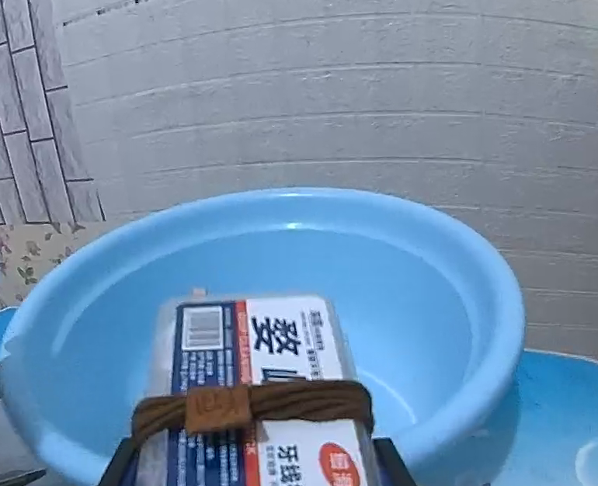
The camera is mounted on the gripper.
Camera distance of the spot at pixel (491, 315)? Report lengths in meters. 0.194m.
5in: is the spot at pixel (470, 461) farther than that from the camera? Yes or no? Yes.
